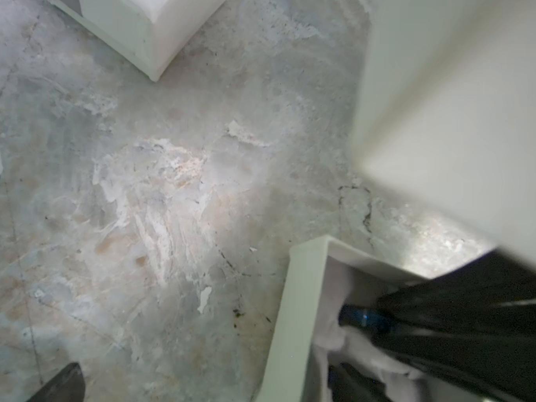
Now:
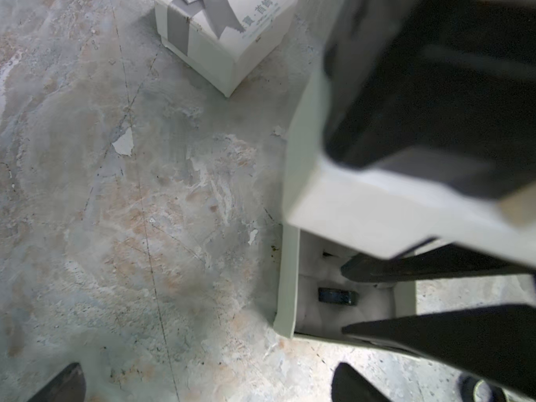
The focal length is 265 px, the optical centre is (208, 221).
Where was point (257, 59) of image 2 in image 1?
[196, 21]
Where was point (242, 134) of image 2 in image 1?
[180, 137]
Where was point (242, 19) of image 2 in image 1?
out of view
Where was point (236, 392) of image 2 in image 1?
out of view
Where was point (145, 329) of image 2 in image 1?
out of view
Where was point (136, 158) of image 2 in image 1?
[9, 189]
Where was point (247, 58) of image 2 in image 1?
[175, 16]
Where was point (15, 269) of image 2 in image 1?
out of view
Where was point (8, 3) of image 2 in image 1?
out of view
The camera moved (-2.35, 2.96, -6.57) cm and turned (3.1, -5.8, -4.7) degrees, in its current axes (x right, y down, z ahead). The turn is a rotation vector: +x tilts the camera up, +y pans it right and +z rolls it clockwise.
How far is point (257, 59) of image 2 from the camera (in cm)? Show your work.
Match in image 1: (196, 21)
Lens distortion: small, but non-square pixels can throw off triangulation
Estimated depth: about 20.9 cm
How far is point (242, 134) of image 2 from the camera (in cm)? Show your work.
Match in image 1: (180, 137)
Lens distortion: small, but non-square pixels can throw off triangulation
Estimated depth: about 20.2 cm
